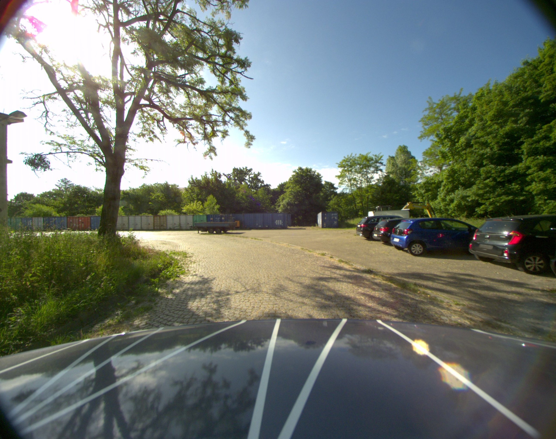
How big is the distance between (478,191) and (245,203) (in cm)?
4753

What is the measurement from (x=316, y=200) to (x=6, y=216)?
131 feet

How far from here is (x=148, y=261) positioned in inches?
276

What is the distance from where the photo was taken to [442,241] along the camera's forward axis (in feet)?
23.8

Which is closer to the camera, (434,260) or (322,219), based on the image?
(434,260)

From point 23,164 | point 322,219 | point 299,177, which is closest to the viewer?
point 23,164

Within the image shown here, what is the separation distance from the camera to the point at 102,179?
23.4 feet

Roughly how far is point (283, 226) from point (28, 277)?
29020mm

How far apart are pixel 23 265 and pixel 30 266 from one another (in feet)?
0.42

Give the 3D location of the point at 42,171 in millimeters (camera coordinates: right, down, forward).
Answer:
(-8467, -1805, 6997)

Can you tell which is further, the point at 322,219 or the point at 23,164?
the point at 322,219

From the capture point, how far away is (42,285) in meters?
3.40

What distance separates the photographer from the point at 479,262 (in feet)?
19.9

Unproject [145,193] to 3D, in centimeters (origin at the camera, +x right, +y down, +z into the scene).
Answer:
(-3949, -840, 5776)

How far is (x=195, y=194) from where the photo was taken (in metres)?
61.5

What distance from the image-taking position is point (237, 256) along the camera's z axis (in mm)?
9098

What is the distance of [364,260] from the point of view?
307 inches

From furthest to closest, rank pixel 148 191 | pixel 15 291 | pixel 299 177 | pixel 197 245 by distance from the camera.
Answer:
pixel 148 191, pixel 299 177, pixel 197 245, pixel 15 291

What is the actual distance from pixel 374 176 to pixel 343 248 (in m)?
37.2

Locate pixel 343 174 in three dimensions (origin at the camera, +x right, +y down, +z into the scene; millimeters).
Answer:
(13744, -10087, 41954)

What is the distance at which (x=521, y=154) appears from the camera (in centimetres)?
1742

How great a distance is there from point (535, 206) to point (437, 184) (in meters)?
12.9

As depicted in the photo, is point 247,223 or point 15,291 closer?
point 15,291
